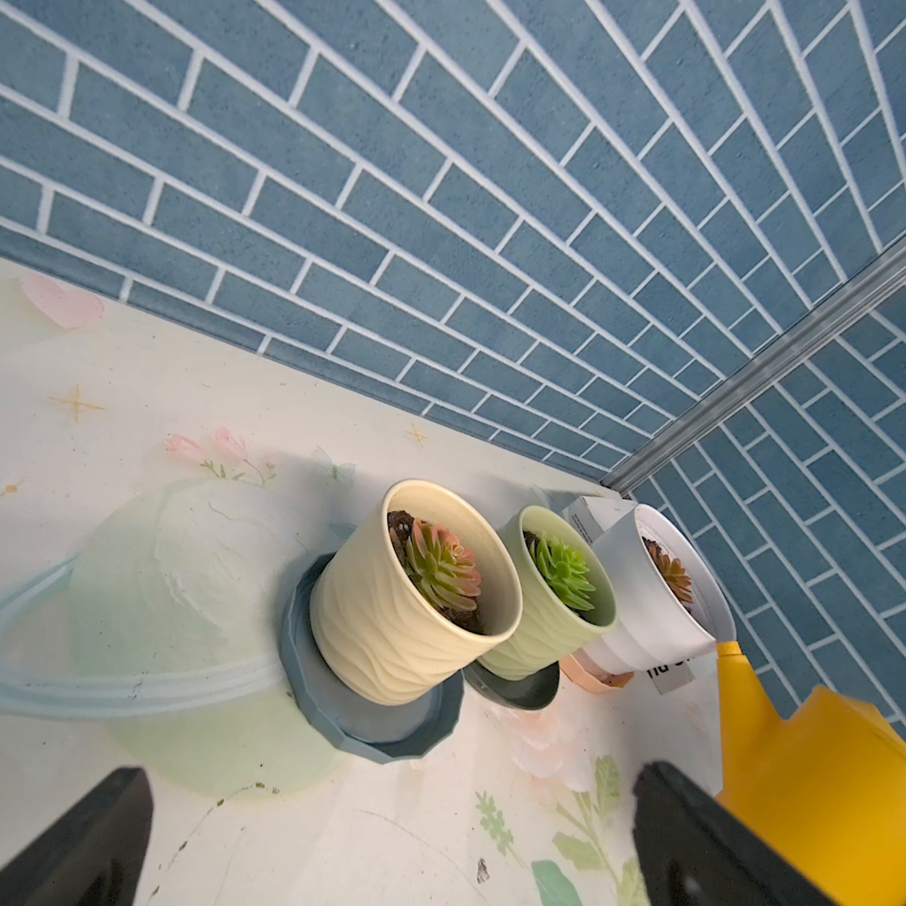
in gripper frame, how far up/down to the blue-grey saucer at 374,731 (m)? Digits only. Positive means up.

-0.177

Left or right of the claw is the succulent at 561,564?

right

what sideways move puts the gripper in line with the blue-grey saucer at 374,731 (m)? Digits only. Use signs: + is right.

-0.010

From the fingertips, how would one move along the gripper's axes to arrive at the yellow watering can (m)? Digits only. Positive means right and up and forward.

(0.272, -0.208, 0.135)

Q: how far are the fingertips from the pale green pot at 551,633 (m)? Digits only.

0.287

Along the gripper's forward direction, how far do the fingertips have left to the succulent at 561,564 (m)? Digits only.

0.251

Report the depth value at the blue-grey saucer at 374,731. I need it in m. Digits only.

0.309

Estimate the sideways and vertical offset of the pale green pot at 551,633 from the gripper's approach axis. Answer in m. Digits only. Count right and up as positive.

(0.113, -0.160)

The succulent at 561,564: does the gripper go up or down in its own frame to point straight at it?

down

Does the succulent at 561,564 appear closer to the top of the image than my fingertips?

yes

